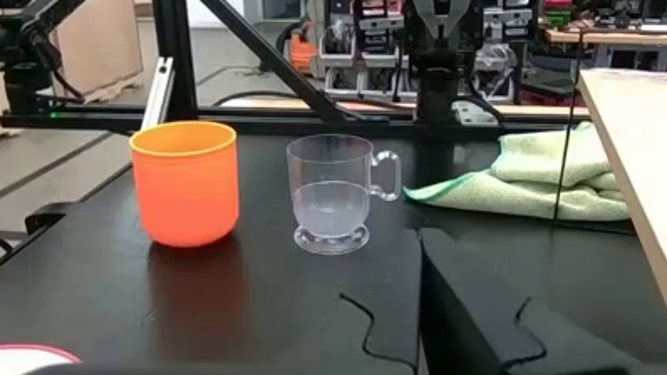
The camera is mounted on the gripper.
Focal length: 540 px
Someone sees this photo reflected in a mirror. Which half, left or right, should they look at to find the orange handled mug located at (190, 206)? right
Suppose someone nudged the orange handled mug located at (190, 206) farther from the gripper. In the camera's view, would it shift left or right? left
